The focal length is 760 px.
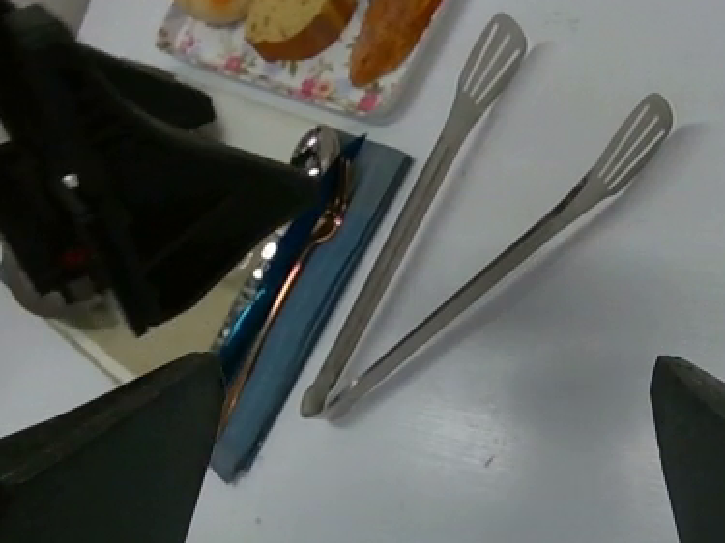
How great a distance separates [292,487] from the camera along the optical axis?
470mm

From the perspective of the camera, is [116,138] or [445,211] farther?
[445,211]

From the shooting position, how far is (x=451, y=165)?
1.574 feet

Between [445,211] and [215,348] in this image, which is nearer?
[445,211]

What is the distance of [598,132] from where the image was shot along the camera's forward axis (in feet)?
1.398

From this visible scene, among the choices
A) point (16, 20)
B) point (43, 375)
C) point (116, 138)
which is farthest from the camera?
point (43, 375)

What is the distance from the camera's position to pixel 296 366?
495 mm

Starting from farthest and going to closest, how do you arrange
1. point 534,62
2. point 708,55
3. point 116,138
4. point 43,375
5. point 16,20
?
point 43,375, point 534,62, point 708,55, point 116,138, point 16,20

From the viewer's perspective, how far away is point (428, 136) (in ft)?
1.638

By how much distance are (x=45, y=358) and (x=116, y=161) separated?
48.2 centimetres

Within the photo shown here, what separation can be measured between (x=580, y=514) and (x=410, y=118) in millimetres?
279

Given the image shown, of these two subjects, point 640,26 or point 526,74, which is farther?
point 526,74

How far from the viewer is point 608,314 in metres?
0.387

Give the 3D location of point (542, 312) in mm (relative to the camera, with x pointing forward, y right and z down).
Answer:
(410, 99, 22)

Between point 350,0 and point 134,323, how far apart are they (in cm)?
39.7

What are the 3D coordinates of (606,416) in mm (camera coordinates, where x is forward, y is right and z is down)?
(371, 123, 73)

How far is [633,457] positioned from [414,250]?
186 mm

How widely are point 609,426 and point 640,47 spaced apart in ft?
0.726

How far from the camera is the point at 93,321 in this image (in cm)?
62.6

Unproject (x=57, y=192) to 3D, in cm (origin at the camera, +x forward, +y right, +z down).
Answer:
(23.3, -8.8, -2.3)

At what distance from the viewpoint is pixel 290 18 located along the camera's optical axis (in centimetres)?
57.9

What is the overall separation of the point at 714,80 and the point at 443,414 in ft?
0.782

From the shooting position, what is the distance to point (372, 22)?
53.6 centimetres
